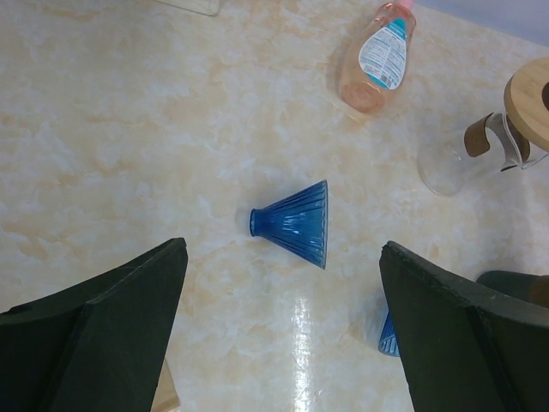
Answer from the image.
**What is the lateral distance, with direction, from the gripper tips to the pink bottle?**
Best guess: 12.2 centimetres to the right.

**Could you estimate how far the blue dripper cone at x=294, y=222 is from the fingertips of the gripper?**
Close to 19.3 centimetres.

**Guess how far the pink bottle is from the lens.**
I'd estimate 43.5 centimetres.

